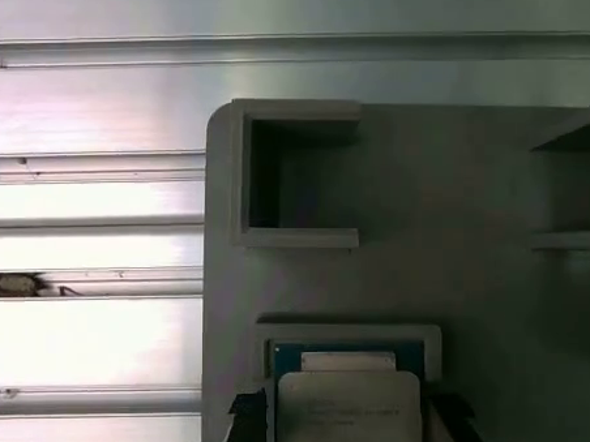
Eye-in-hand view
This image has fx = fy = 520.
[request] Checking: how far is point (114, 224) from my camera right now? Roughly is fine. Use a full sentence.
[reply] From where the picture was taken, point (114, 224) is about 18 centimetres away.
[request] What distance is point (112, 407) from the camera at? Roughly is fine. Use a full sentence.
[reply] The z-distance from the camera to point (112, 407) is 18 centimetres.
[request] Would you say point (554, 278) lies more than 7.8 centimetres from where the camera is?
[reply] Yes.
